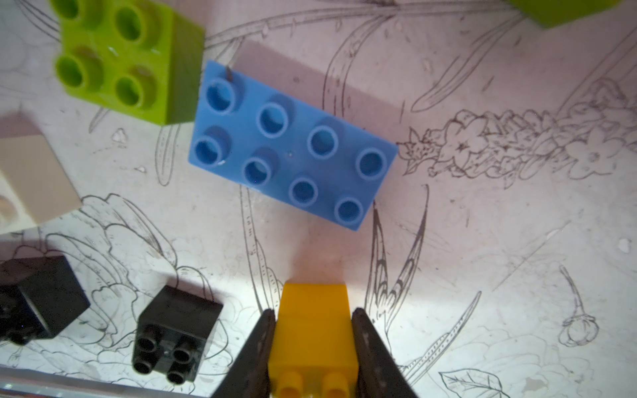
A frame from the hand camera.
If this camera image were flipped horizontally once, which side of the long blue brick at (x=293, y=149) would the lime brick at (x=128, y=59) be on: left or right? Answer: Right.
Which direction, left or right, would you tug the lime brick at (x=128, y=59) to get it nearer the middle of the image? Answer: Right.
